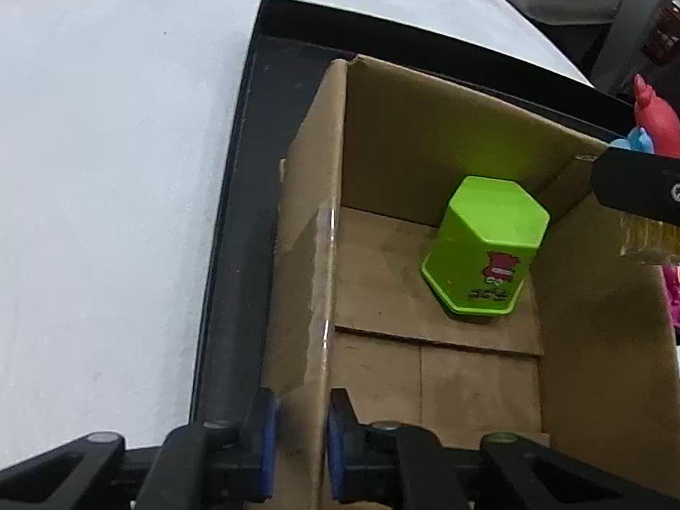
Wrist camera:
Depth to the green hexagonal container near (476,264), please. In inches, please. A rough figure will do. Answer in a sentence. The z-distance from the camera to the green hexagonal container near (476,264) is 9 in.
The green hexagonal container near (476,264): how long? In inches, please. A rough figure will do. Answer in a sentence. The estimate for the length of the green hexagonal container near (476,264) is 3 in.
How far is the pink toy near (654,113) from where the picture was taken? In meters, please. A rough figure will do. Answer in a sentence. The pink toy near (654,113) is at a depth of 0.13 m.
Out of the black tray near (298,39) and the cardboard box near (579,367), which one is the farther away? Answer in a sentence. Between the black tray near (298,39) and the cardboard box near (579,367), the object deeper in the scene is the black tray.
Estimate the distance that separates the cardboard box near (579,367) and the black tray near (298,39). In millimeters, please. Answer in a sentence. The distance separating the cardboard box near (579,367) and the black tray near (298,39) is roughly 271 mm.
